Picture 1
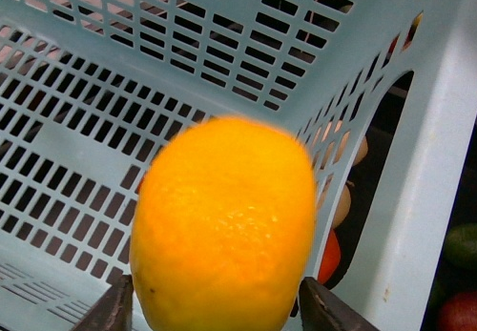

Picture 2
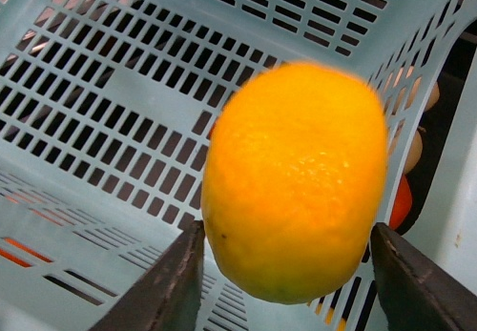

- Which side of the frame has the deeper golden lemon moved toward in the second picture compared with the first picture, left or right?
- right
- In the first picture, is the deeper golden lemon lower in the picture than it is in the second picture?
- yes
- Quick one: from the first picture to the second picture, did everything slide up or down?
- up
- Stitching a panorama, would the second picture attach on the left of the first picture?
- yes
